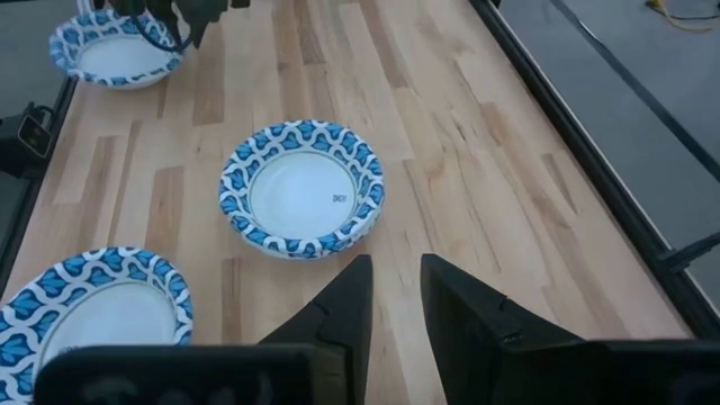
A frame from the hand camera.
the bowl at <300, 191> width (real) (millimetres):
181
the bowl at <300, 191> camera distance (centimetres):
45.6
